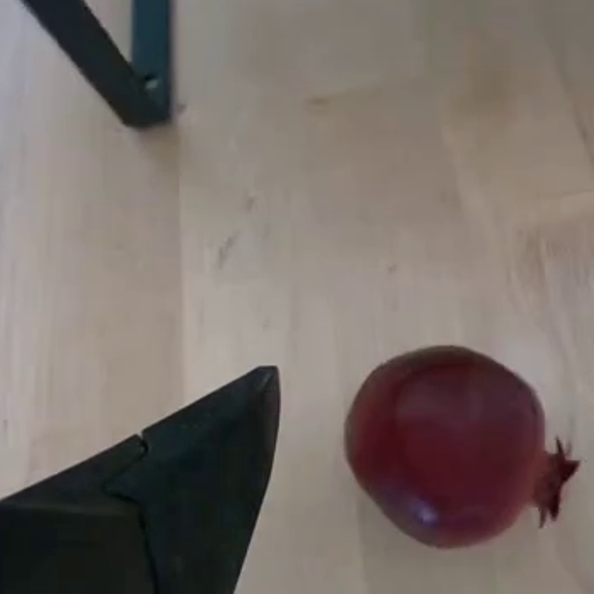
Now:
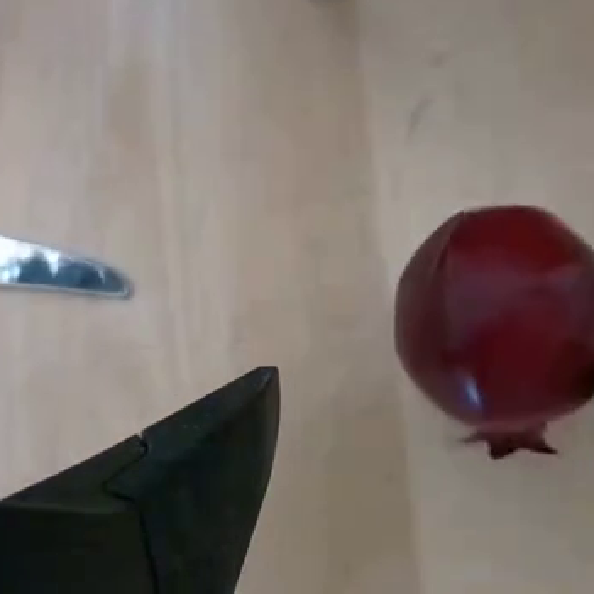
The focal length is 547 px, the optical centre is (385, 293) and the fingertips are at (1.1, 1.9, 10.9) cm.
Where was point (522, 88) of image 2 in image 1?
[320, 230]
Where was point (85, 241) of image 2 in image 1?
out of view
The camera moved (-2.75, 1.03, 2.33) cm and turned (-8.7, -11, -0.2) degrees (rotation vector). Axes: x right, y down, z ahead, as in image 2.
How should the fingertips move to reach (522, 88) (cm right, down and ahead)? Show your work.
Match in image 1: (320, 230)
Lens distortion: small
Corrected for the turn = (320, 230) rotated by (8.7, 11, 0.2) degrees = (426, 144)
Parallax in x = 426 − 522 = -96 px
Pixels from centre = 426 − 385 = 41 px
Depth = (focal length × move right − pixels from centre × move ahead) / parallax = (547 × (-2.75) − 41 × 2.33) / (-96) = (-1504.25 − 95.53) / (-96) = -1599.78 / (-96) = 16.7 cm
Right of the camera = (x − centre x) × depth / focal length = (522 − 385) × 16.7 / 547 = 4.2 cm
Down from the camera = (y − centre y) × depth / focal length = (88 − 293) × 16.7 / 547 = -6.3 cm
From the fingertips = (right, down, depth) − fingertips = (4.2, -6.3, 16.7) − (1.1, 1.9, 10.9) = (3.1, -8.2, 5.8) cm
Between the fingers? no
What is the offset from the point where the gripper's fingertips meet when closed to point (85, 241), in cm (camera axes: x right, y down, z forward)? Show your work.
Match in image 1: out of view, so can't triangulate
Depth by eye ≈ 18.0 cm
Right of the camera ≈ -10.0 cm
Down from the camera ≈ -1.8 cm
From the fingertips = (right, down, depth) − fingertips = (-10.0, -1.8, 18.0) − (1.1, 1.9, 10.9) = (-11.1, -3.7, 7.1) cm
Between the fingers? no
